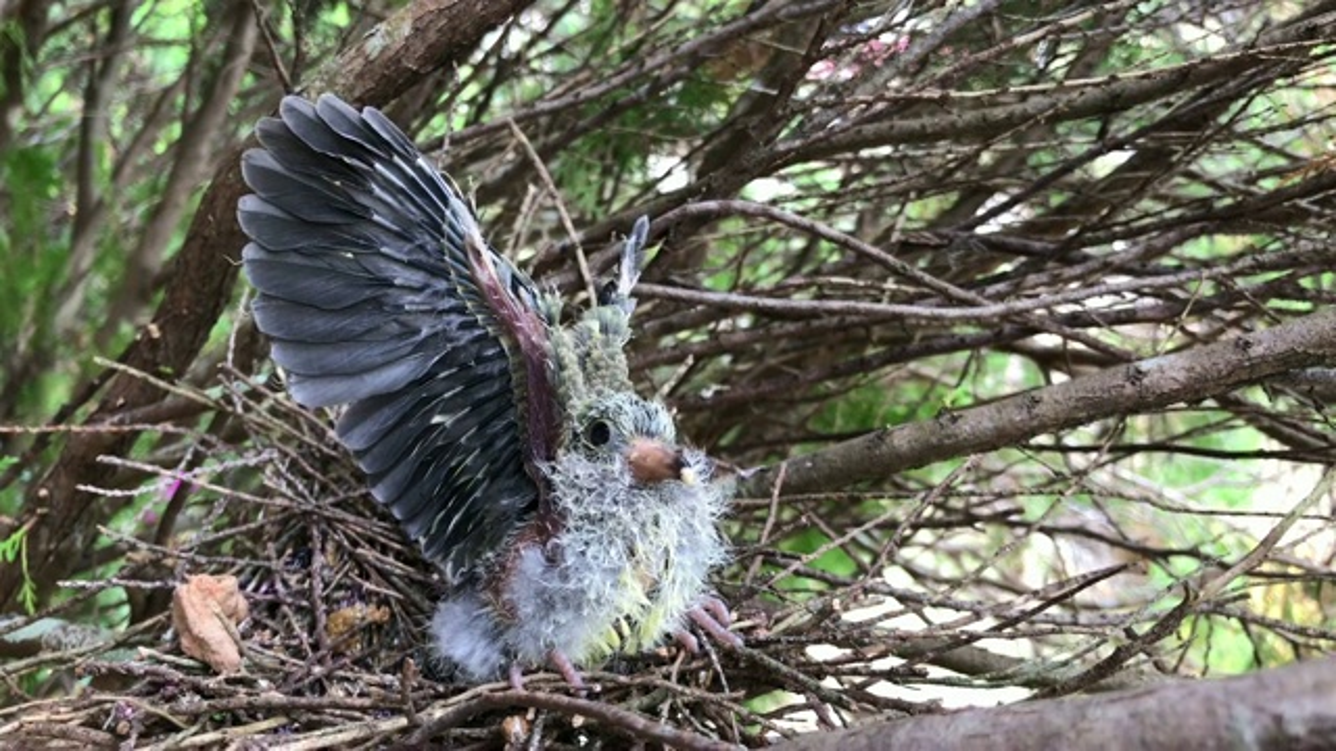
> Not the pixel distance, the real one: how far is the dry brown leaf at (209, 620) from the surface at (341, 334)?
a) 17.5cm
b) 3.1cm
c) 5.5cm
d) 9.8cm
d
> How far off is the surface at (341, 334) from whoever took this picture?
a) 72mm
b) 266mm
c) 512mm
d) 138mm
c
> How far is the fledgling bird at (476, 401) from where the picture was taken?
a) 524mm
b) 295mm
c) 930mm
a
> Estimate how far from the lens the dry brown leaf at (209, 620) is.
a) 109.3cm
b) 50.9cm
b
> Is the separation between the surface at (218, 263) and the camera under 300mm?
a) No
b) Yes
a
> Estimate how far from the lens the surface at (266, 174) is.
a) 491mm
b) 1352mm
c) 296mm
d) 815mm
a
